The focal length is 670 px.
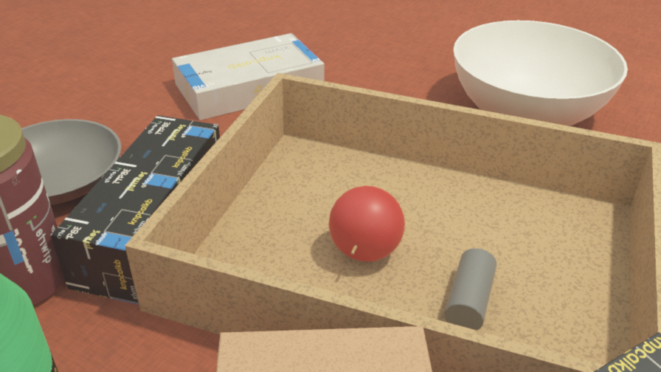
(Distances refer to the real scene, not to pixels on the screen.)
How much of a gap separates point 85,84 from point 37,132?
0.155 metres

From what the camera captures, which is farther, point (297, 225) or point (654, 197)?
point (297, 225)

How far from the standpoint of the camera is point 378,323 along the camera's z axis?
477mm

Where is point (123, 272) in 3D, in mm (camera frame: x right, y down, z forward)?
(-170, 71, 555)

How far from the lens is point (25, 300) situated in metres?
0.326

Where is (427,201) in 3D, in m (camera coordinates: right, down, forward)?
(0.099, 0.016, 0.686)

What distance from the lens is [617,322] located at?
1.842ft

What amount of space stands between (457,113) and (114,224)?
351 mm

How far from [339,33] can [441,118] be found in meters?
0.356

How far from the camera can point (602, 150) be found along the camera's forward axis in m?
0.659

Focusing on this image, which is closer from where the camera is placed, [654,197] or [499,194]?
[654,197]

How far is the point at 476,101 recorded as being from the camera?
2.555 ft

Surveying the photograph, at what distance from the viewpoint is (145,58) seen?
3.065 ft

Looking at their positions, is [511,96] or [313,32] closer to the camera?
[511,96]

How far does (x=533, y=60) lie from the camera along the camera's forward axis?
874mm

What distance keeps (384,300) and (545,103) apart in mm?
293

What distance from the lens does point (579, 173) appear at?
682mm
